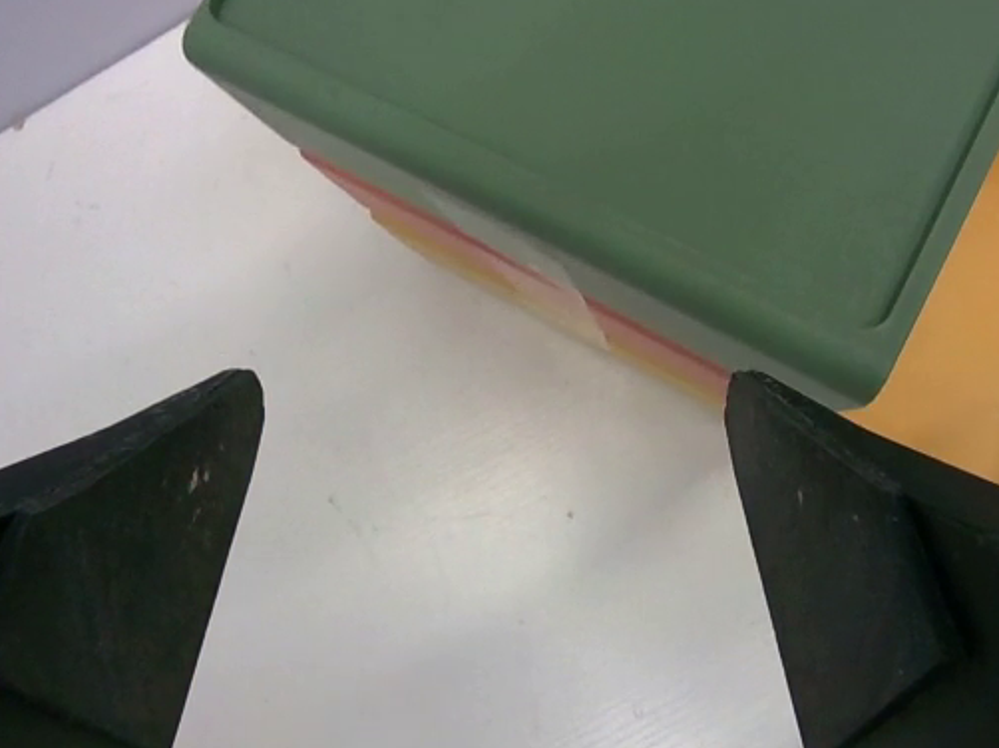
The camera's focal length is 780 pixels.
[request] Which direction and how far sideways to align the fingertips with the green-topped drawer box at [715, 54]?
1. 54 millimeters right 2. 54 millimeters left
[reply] 1
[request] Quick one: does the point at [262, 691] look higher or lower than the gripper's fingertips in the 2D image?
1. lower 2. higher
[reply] 1
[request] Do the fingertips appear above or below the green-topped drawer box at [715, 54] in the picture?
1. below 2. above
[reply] 1
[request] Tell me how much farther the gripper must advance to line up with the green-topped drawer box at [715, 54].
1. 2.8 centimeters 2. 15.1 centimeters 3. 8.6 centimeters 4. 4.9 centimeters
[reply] 3
